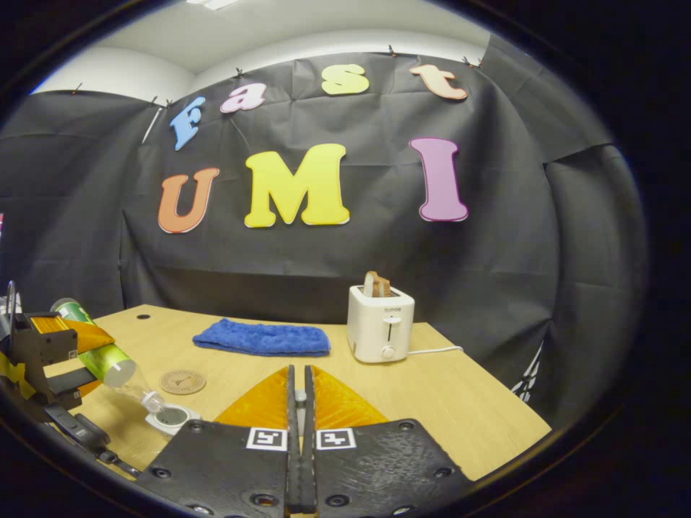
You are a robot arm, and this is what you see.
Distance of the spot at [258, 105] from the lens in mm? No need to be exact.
Roughly 773 millimetres.
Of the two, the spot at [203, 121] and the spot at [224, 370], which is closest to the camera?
The spot at [224, 370] is nearer the lens.
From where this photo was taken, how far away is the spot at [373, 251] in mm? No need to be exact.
Approximately 727 millimetres.
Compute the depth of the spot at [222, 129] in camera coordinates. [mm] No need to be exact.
793 millimetres.
